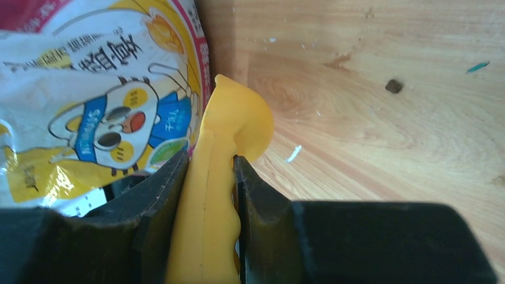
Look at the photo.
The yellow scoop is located 3.3 centimetres from the end effector's fingertips.
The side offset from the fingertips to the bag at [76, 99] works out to 10.1 centimetres to the left.
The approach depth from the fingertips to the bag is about 6.4 centimetres.
